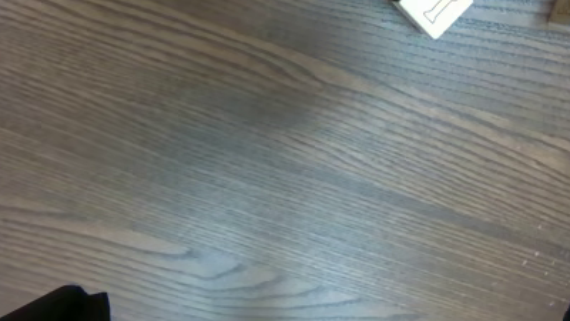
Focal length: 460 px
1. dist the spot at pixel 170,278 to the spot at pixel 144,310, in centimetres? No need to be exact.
4
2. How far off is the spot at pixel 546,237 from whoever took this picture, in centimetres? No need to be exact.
33
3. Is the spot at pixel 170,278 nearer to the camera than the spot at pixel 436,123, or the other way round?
spot at pixel 436,123
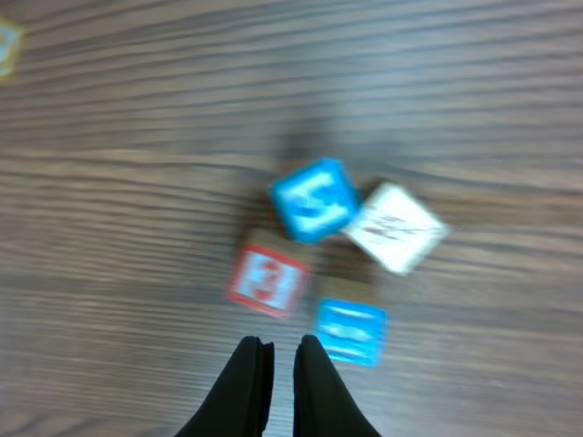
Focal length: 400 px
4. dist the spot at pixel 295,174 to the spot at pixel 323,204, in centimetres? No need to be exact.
2
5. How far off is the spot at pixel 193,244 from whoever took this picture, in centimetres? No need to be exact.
21
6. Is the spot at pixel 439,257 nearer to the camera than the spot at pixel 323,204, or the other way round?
spot at pixel 323,204
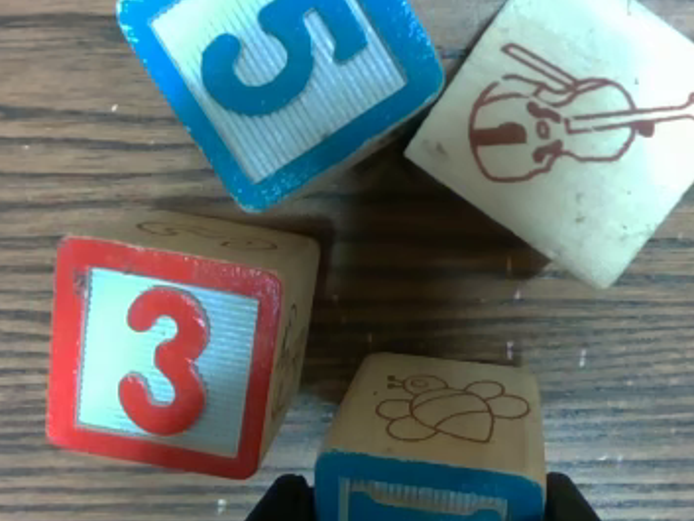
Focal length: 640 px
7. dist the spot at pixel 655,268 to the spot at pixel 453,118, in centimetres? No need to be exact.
5
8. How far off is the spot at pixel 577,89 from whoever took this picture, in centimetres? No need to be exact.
7
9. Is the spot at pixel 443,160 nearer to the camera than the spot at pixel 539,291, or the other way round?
spot at pixel 443,160
